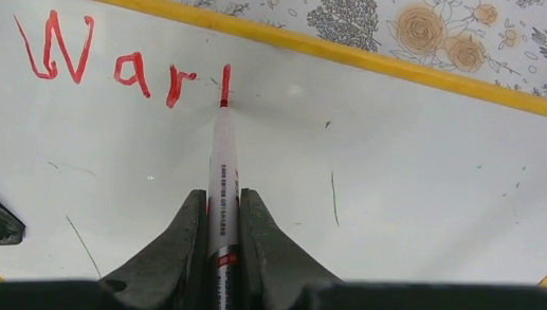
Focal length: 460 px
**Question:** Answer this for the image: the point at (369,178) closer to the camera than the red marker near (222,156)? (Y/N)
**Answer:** N.

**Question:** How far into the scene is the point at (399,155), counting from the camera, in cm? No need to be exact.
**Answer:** 20 cm.

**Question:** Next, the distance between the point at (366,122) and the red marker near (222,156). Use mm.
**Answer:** 71 mm.

